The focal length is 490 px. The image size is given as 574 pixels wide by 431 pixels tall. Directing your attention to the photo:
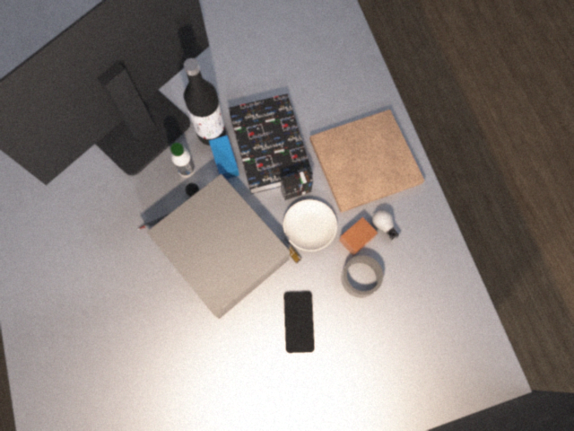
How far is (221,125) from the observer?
47.96 inches

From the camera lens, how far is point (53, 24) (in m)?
1.389

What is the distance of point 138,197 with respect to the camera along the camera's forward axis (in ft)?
4.052

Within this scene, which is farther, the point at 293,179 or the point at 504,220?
the point at 504,220

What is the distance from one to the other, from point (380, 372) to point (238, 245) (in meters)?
0.433

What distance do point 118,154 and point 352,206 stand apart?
60.9 centimetres

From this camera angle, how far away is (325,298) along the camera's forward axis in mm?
1163

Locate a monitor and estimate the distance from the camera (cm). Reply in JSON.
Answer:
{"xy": [101, 87], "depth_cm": 105.0}

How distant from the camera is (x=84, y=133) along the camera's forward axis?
43.76 inches

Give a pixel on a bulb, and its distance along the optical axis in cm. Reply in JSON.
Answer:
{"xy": [385, 223], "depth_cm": 117.4}

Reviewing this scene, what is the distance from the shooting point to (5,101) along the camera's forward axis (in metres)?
0.880

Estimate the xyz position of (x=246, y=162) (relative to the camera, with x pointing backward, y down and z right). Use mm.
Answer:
(-1229, -134, -102)

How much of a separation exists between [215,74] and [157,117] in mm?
201

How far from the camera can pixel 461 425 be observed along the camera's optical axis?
1.015 m

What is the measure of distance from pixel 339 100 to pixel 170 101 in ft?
1.481

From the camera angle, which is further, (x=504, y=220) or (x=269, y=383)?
(x=504, y=220)

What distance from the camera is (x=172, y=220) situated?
1121 millimetres

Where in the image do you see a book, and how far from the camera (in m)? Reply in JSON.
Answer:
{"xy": [268, 142], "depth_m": 1.246}

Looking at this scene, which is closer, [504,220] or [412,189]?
[412,189]

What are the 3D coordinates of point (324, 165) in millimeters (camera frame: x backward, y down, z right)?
(-1240, -126, 94)
